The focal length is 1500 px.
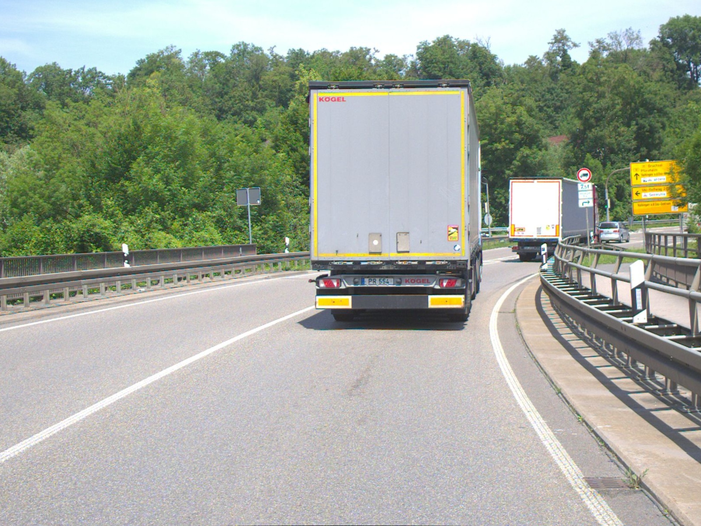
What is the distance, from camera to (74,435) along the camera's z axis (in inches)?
452

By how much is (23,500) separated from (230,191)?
5127 centimetres

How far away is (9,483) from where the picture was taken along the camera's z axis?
30.5ft

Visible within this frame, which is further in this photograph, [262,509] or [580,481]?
[580,481]

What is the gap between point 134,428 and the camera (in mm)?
12031

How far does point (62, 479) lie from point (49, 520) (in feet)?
4.42

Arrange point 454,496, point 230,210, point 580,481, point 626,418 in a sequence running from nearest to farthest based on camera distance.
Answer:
1. point 454,496
2. point 580,481
3. point 626,418
4. point 230,210

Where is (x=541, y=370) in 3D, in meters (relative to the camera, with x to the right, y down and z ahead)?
(2.17, 1.22, 17.10)

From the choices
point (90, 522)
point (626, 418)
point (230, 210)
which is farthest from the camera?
point (230, 210)

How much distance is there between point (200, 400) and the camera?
1397cm

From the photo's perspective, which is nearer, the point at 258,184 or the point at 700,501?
the point at 700,501

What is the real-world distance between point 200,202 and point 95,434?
1759 inches

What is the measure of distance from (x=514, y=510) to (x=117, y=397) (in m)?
6.37

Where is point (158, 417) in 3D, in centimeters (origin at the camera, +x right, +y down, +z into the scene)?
(-163, 130, 1278)

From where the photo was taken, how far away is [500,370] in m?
17.0

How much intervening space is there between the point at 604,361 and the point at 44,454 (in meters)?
8.36

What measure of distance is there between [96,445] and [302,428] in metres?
1.84

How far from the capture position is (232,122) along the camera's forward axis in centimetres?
6104

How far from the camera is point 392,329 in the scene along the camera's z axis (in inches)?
940

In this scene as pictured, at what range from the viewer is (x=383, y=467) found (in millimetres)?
9993

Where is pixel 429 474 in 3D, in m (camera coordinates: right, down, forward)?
(0.51, 1.37, 9.79)

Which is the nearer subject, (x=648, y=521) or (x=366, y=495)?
(x=648, y=521)

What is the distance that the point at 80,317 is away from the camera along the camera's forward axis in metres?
26.4
